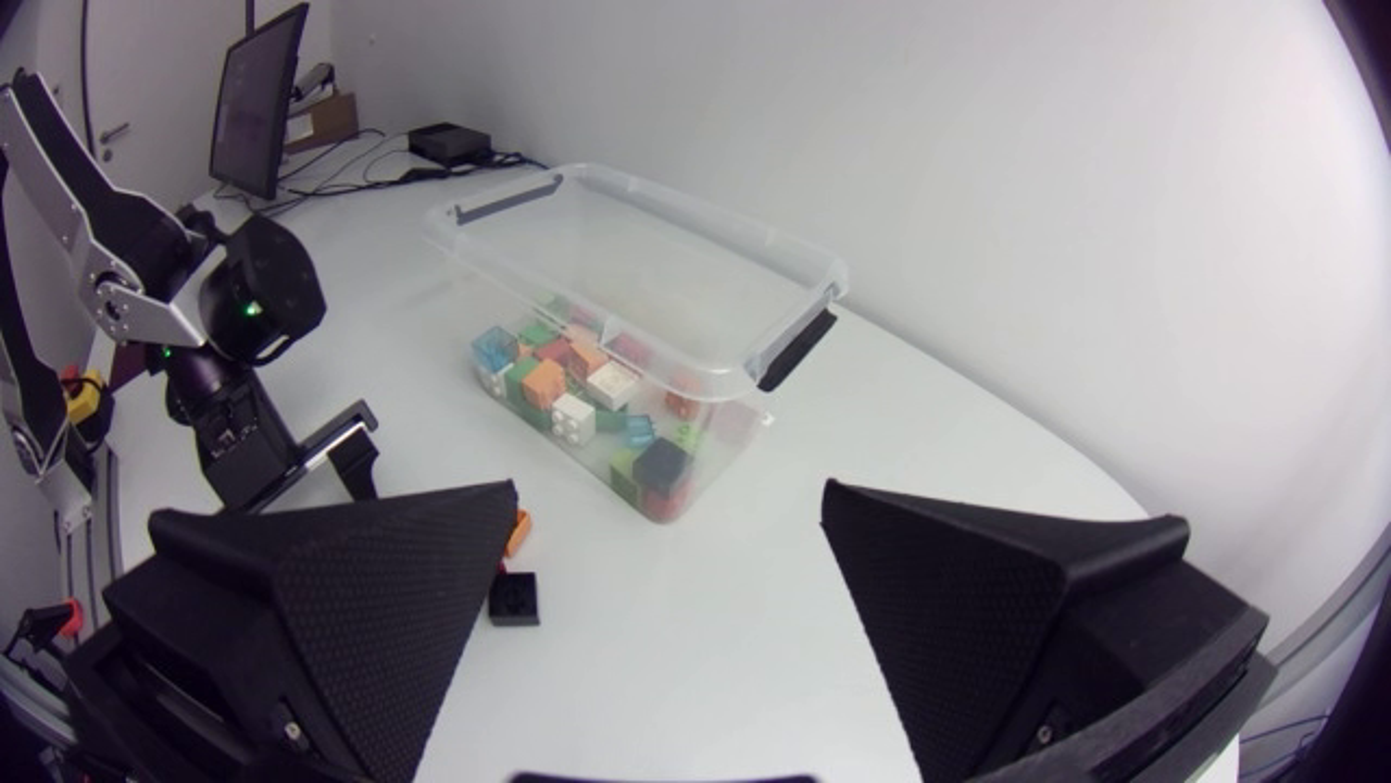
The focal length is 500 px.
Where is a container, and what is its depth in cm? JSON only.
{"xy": [668, 294], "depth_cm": 44.4}
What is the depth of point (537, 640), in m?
0.276
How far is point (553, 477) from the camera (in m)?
0.381
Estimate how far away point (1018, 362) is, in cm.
51.8
